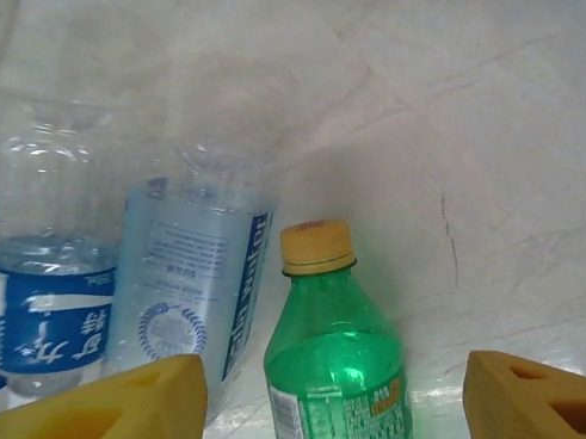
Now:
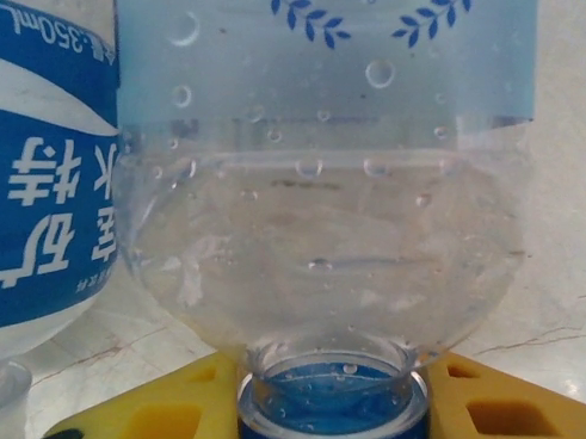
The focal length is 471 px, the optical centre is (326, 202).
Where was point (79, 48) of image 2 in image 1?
[102, 275]
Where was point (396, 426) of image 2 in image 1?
moved
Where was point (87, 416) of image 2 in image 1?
on the gripper
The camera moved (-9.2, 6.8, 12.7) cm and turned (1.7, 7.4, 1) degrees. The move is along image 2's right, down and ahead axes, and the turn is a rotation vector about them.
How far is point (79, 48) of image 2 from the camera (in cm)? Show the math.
In image 1: (102, 275)
Lens distortion: small
Without the rotation = (102, 275) rotated by (-1.7, -7.4, -1) degrees = (22, 300)
Disparity in y = 300 - 48 = 252 px
Pixels from centre = 300 - 202 = 98 px
Depth = (focal length * move down - pixels from centre * move ahead) / disparity = (471 * 6.8 - 98 * 12.7) / 252 = (3202.8 - 1244.6) / 252 = 1958.2 / 252 = 7.8 cm
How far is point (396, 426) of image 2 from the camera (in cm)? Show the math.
In image 1: it moved, so can't triangulate
Estimated depth ≈ 6.5 cm
